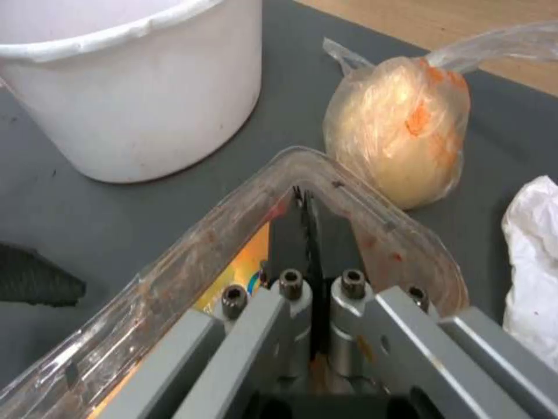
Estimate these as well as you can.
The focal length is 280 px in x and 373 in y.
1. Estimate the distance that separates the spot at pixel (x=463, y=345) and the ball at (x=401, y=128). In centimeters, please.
~10.8 centimeters
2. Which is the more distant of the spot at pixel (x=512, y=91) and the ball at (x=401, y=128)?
the spot at pixel (x=512, y=91)
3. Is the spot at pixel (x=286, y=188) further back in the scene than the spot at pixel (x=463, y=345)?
yes
